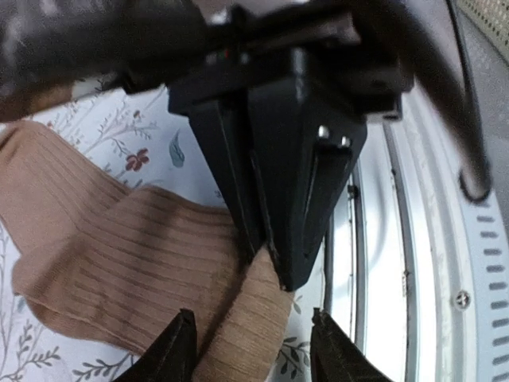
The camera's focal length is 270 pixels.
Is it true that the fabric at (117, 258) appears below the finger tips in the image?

no

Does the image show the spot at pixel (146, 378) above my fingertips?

no

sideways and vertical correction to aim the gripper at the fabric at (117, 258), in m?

0.070 m left / 0.000 m up

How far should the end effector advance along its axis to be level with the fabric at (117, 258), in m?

0.034 m

